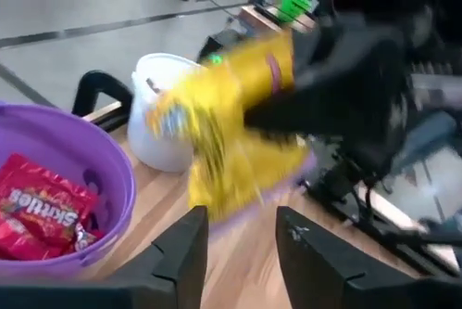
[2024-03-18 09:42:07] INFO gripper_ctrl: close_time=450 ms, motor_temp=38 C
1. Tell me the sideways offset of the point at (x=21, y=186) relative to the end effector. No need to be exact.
181 millimeters to the left to line up with the point at (x=21, y=186).
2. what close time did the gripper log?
The logged close time is 450 ms.
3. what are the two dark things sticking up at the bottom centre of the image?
They're the black fingers of the gripper.
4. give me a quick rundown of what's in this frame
A wrist or gripper camera looks over a wood-look surface with a purple container of red Skittles packets at the left and a white container behind it. A blurry yellow item is in the middle next to a dark, blurry shape, and two black gripper fingers poke in from the bottom. The background has a pale tiled floor and some dark equipment.
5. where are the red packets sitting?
The red packets are inside the purple bowl on the left.
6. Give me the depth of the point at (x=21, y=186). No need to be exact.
I'd say 258 millimeters.
